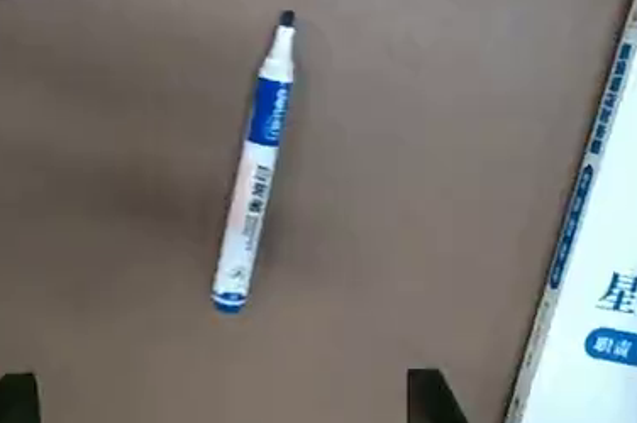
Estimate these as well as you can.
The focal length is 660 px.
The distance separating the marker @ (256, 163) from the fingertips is 13.7 centimeters.
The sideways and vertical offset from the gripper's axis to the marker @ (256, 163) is 0.5 centimeters right and 3.3 centimeters up.
